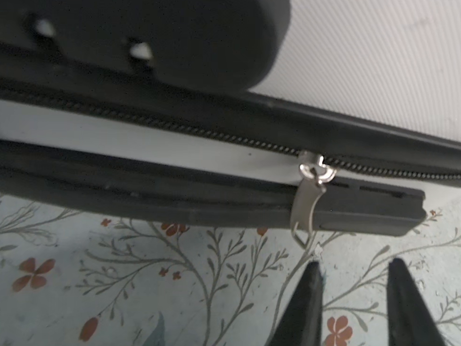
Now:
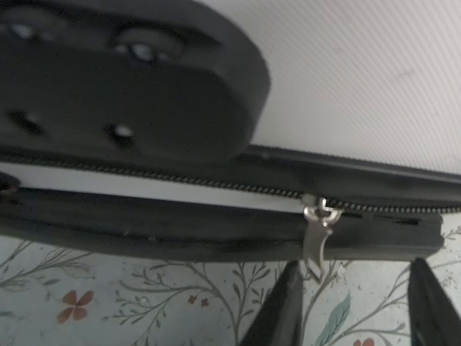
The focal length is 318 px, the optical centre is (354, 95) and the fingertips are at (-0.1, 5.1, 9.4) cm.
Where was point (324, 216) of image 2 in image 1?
[319, 175]
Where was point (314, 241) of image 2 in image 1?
[305, 202]
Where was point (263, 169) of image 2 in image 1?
[265, 121]
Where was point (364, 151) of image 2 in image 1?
[365, 108]
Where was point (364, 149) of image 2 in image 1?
[366, 106]
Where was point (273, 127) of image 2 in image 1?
[282, 75]
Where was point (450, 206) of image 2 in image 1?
[439, 173]
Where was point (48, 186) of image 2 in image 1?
[18, 138]
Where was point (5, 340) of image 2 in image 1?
out of view
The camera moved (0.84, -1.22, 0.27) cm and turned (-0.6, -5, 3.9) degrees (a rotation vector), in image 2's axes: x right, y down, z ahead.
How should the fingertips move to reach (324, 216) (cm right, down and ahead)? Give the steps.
Same point in image 1: (319, 175)
Lens distortion: small
Without the rotation = (319, 175) rotated by (0.6, 5, -3.9) degrees = (352, 172)
Disparity in y = 172 - 216 = -44 px
Pixels from centre = 172 - 95 = 77 px
Depth = (focal length * move down - pixels from centre * move ahead) / disparity = (318 * (-1.22) - 77 * 0.27) / (-44) = (-387.96 - 20.79) / (-44) = -408.75 / (-44) = 9.3 cm
Right of the camera ≈ -0.9 cm
Down from the camera ≈ 3.3 cm
From the fingertips = (right, down, depth) - fingertips = (-0.9, 3.3, 9.3) - (-0.1, 5.1, 9.4) = (-0.8, -1.8, -0.1) cm
Between the fingers? maybe
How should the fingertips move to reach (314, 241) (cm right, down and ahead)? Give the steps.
Same point in image 1: (305, 202)
Lens distortion: small
Without the rotation = (305, 202) rotated by (0.6, 5, -3.9) degrees = (340, 200)
Disparity in y = 200 - 241 = -41 px
Pixels from centre = 200 - 95 = 105 px
Depth = (focal length * move down - pixels from centre * move ahead) / disparity = (318 * (-1.22) - 105 * 0.27) / (-41) = (-387.96 - 28.35) / (-41) = -416.31 / (-41) = 10.2 cm
Right of the camera ≈ -1.3 cm
Down from the camera ≈ 4.3 cm
From the fingertips = (right, down, depth) - fingertips = (-1.3, 4.3, 10.2) - (-0.1, 5.1, 9.4) = (-1.2, -0.8, 0.8) cm
Between the fingers? maybe
